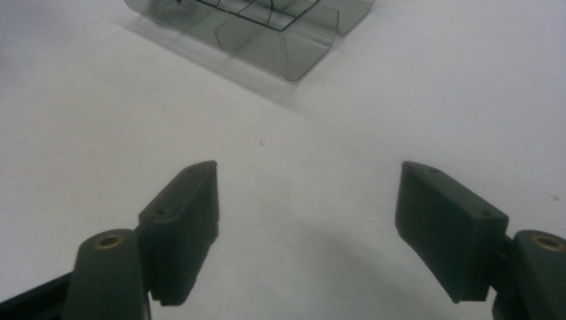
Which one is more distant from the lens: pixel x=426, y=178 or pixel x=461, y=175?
pixel x=461, y=175

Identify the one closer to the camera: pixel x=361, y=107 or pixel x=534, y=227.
pixel x=534, y=227

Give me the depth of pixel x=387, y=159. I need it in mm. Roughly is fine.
160

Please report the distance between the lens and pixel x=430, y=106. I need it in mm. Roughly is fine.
178

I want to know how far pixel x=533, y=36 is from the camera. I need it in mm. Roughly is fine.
203

